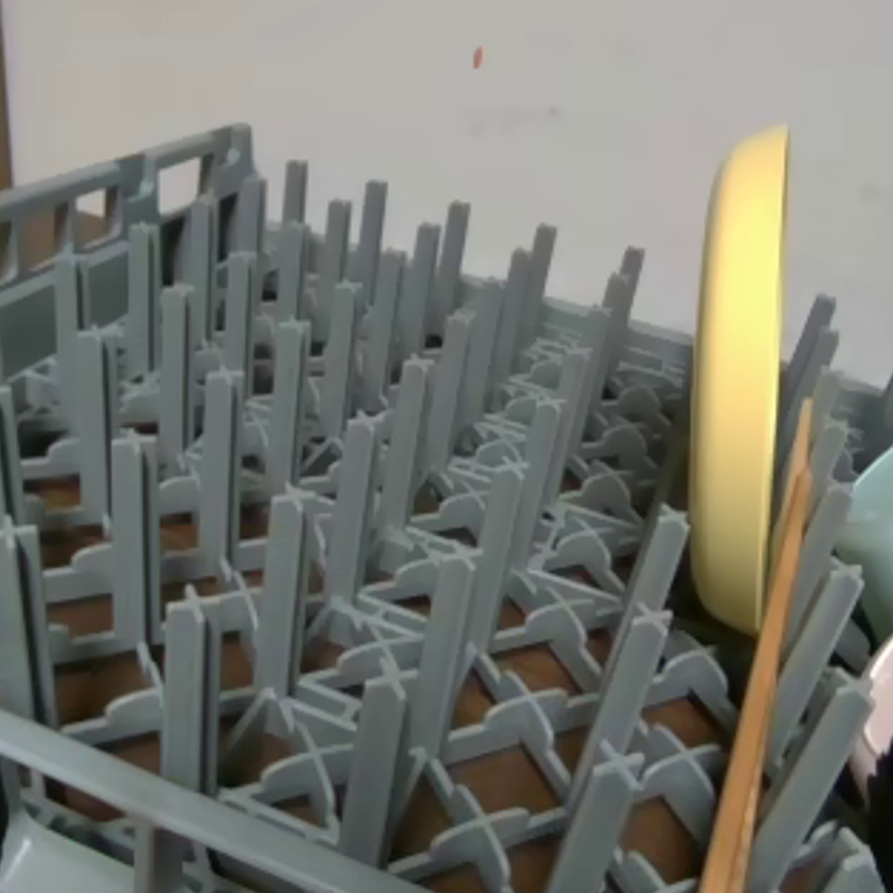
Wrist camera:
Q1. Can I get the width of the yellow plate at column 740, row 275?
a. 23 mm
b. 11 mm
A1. a

